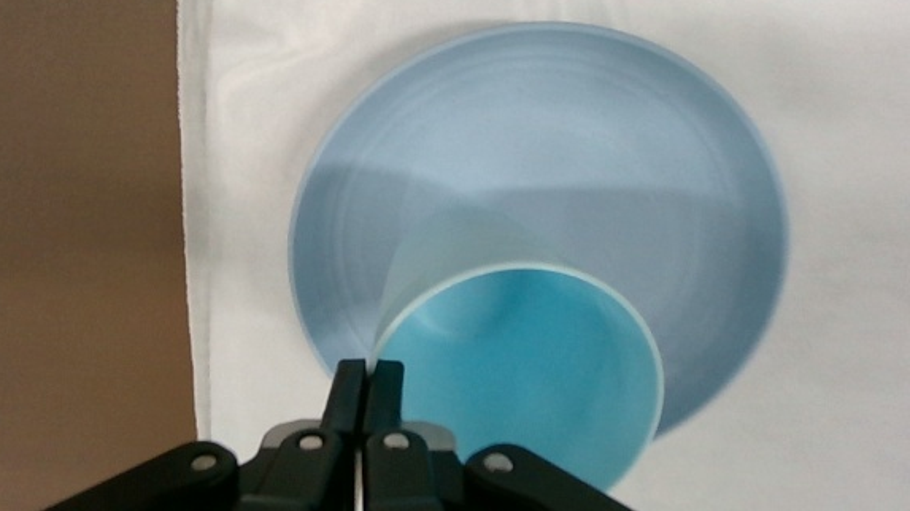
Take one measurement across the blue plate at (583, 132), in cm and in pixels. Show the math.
Actual size ≈ 20.0 cm
Edges: (309, 168), (785, 259)
Size in pixels = √((785 - 309)² + (259 - 168)²) = 485 px
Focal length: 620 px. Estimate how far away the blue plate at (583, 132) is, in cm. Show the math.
Distance = focal length · actual size / size in pixels = 620 · 20.0 / 485 = 25.6 cm
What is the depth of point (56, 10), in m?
0.254
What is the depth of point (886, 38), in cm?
23.4
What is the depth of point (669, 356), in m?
0.273
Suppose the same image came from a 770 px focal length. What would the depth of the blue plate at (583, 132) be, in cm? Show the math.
Distance = focal length · actual size / size in pixels = 770 · 20.0 / 485 = 31.8 cm
